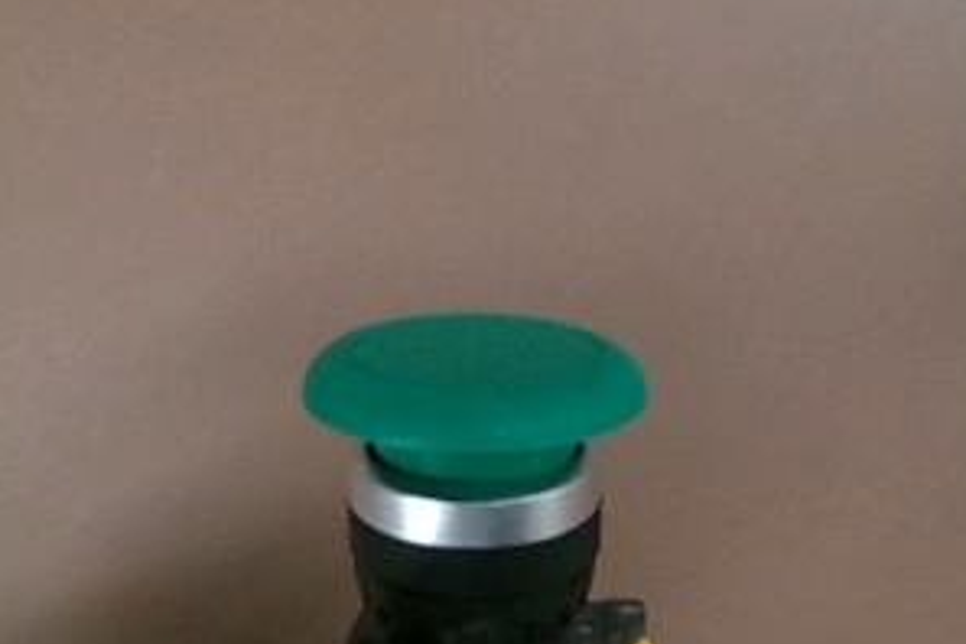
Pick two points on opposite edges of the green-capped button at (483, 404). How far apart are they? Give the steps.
True span ≈ 3.9 cm
Edges: (307, 404), (642, 404)
Span in pixels = 642 − 307 = 335 px
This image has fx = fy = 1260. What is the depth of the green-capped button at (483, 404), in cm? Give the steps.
Distance from the camera = focal length × true span / span in pixels = 1260 × 3.9 / 335 = 14.7 cm
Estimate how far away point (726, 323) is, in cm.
36.6
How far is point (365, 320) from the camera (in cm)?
37.1
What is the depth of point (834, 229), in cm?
35.9
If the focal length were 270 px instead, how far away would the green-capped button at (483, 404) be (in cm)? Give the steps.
Distance from the camera = focal length × true span / span in pixels = 270 × 3.9 / 335 = 3.1 cm
